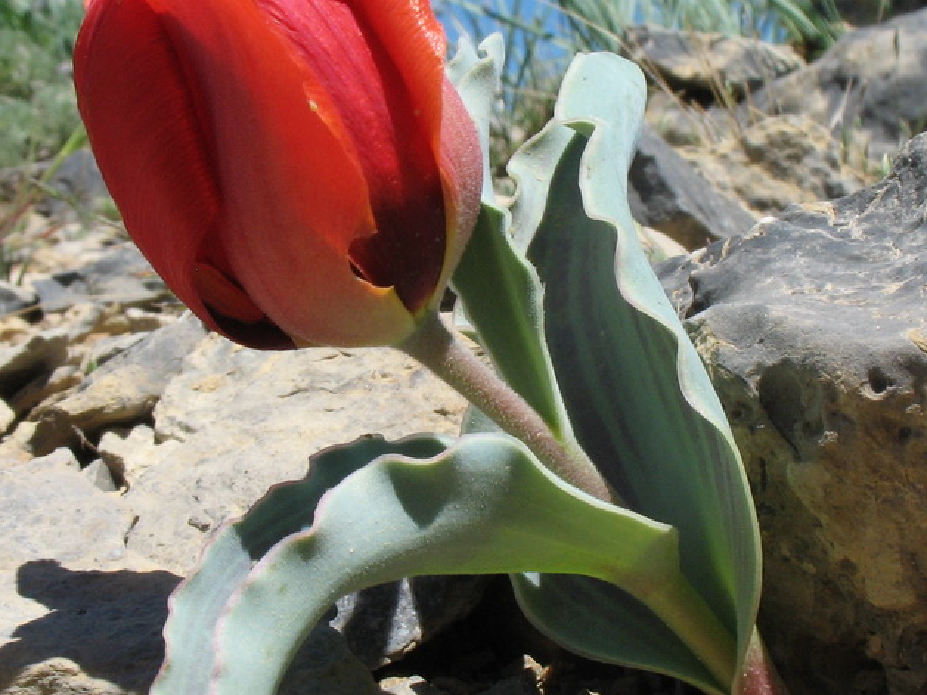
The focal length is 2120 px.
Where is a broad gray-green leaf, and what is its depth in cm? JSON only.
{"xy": [628, 362], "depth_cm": 33.6}
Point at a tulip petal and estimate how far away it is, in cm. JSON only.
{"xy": [399, 34], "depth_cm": 28.6}
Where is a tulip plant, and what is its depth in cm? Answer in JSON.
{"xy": [360, 248], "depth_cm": 29.0}
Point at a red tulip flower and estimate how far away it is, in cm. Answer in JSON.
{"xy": [281, 105], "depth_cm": 27.7}
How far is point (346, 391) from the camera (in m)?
0.45
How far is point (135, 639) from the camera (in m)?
0.35
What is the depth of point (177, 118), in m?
0.29
